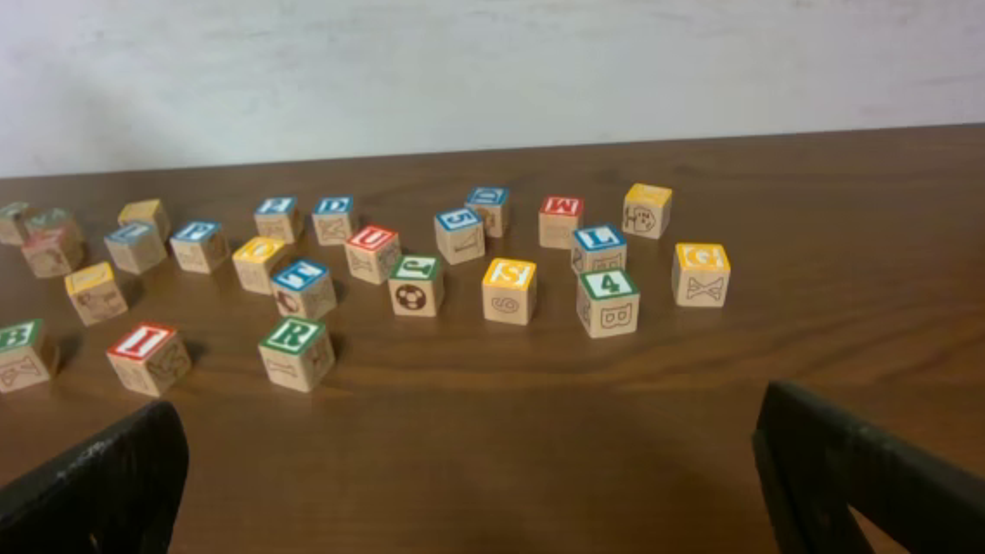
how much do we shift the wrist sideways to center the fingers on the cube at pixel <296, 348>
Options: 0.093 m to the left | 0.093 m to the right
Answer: 0.093 m to the left
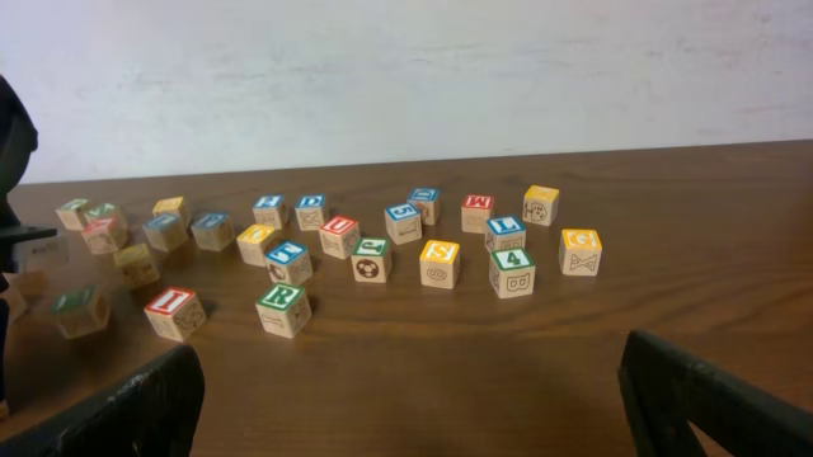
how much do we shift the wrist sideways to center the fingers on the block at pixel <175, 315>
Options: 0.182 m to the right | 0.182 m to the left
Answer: 0.182 m to the left
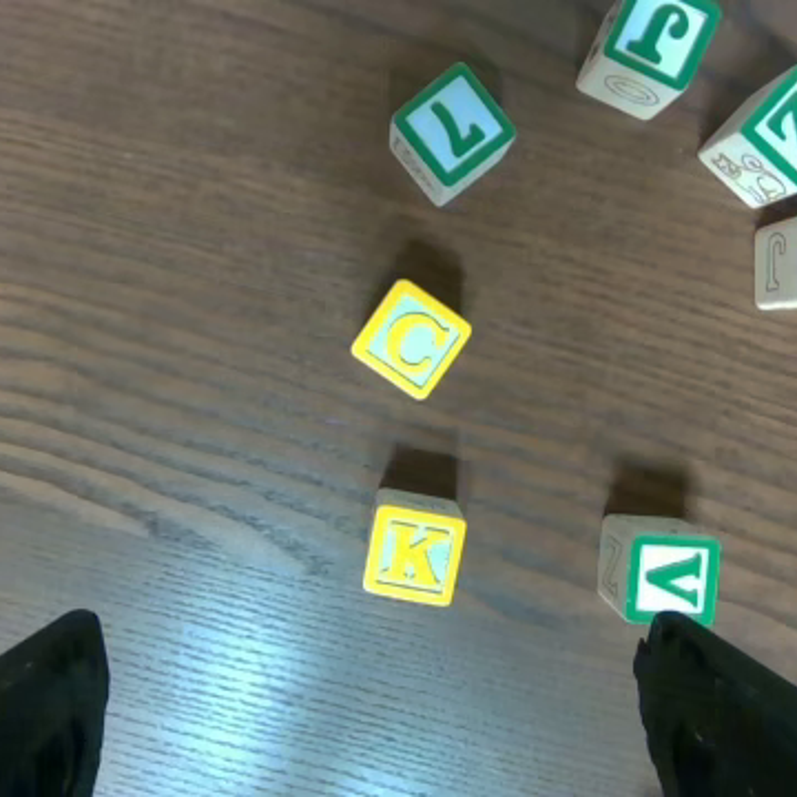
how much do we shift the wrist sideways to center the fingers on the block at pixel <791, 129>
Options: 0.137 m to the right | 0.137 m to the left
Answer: 0.137 m to the right
